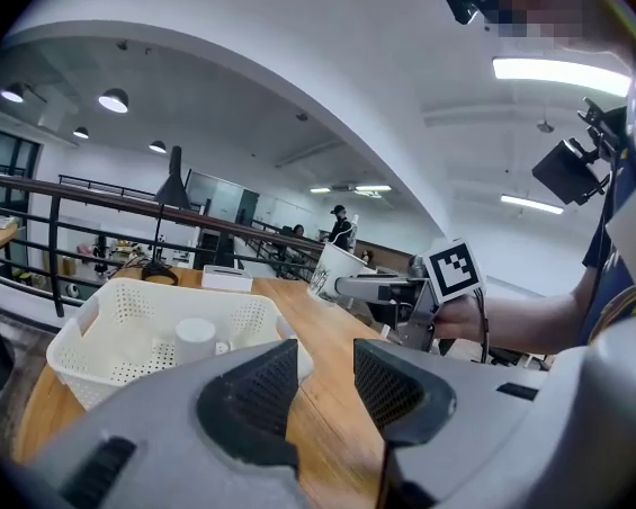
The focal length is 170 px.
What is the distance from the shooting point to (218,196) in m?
5.383

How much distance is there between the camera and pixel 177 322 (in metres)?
0.300

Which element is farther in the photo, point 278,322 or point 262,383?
point 278,322

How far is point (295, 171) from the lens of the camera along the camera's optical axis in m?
5.897

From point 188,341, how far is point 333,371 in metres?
0.352

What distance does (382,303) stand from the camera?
0.214m

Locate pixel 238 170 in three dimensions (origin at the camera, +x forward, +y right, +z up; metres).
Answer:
(5.098, -2.686, 2.808)

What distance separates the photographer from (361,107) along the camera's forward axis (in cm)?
140.5

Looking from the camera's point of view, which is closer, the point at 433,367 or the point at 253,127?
the point at 433,367

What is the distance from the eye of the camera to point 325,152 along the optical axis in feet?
13.579

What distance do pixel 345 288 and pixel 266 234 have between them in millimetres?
1150

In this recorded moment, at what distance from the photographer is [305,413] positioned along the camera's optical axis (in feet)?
0.836

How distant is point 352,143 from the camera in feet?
5.289

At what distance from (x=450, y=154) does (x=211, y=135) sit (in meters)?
6.104

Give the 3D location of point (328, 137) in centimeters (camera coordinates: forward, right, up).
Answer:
(354.3, 21.6, 275.0)

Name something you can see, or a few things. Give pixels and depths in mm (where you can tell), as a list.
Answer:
- held cup [332,274]: 248 mm
- basket [114,310]

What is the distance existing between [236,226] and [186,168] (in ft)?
18.118

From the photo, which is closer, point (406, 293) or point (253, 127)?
point (406, 293)
